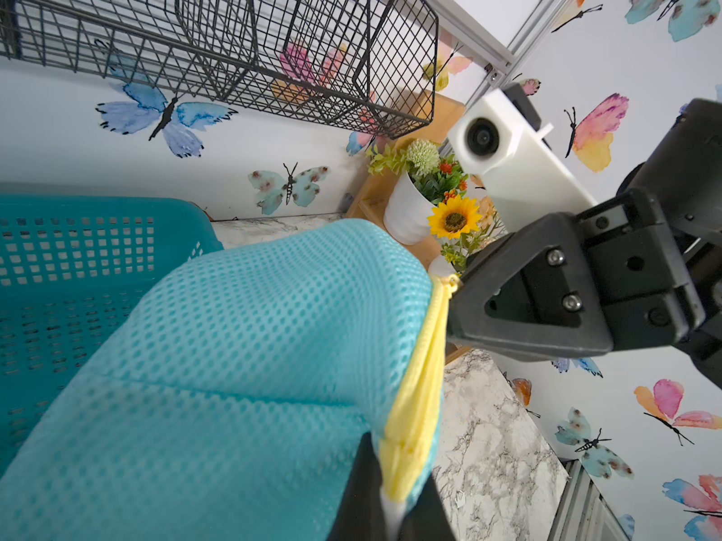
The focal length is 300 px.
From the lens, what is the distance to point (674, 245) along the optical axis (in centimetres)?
11.4

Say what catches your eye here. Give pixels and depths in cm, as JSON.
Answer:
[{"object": "rigid teal plastic basket", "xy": [43, 281], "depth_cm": 35.2}, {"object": "laundry bag", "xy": [239, 365], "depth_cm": 9.6}]

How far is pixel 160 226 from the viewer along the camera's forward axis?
38.2 cm

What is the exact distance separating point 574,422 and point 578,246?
0.71 meters

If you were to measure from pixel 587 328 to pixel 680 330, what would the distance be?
31 millimetres

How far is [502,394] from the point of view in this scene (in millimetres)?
639

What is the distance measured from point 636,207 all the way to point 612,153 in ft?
1.78

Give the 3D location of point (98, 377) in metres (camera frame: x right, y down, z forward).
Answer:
(-0.074, 0.028, 0.092)

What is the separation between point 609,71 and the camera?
503mm

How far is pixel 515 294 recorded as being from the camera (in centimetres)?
14.2

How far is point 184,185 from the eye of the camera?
1.539 ft

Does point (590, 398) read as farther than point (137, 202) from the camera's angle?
Yes

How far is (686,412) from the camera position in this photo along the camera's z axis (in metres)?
0.49

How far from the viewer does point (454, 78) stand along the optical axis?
0.58 metres

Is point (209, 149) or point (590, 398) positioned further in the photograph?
point (590, 398)

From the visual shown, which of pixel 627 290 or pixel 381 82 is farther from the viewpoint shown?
pixel 381 82

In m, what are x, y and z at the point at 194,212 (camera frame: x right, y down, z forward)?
(-0.197, -0.065, 0.383)

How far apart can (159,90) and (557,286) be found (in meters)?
0.44
